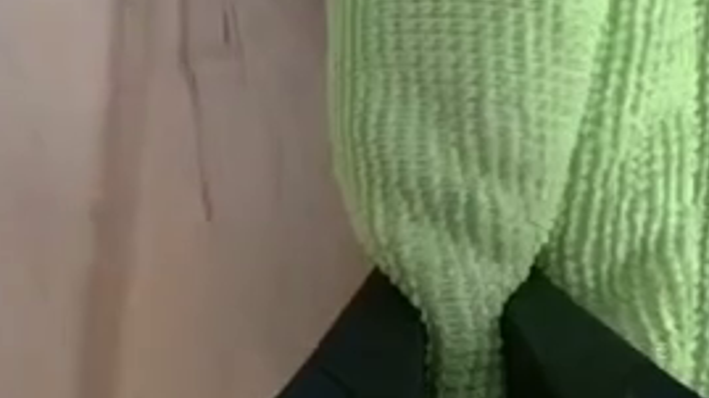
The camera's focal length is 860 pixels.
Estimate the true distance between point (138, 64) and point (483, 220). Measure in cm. 4.7 cm
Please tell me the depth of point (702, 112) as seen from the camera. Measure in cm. 10.5 cm
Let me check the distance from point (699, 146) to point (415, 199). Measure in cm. 3.9 cm
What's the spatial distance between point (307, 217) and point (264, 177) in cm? 0.7 cm
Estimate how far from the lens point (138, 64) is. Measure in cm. 10.7 cm
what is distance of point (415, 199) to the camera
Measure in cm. 9.3 cm
